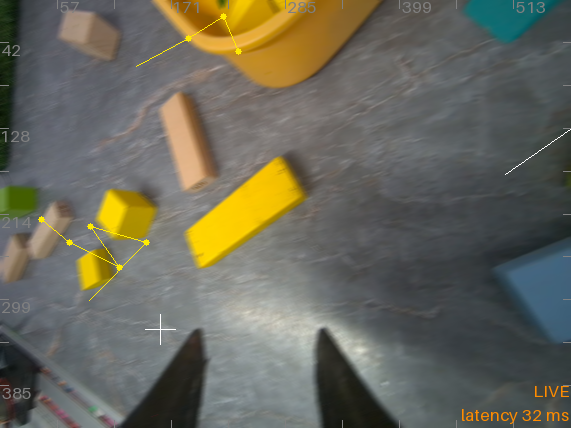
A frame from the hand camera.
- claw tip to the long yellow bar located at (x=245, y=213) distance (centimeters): 8
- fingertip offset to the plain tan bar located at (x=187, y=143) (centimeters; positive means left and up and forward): (6, 5, 13)
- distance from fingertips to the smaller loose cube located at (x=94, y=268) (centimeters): 21
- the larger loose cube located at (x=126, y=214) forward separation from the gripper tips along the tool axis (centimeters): 11
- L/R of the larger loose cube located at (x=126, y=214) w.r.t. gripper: left
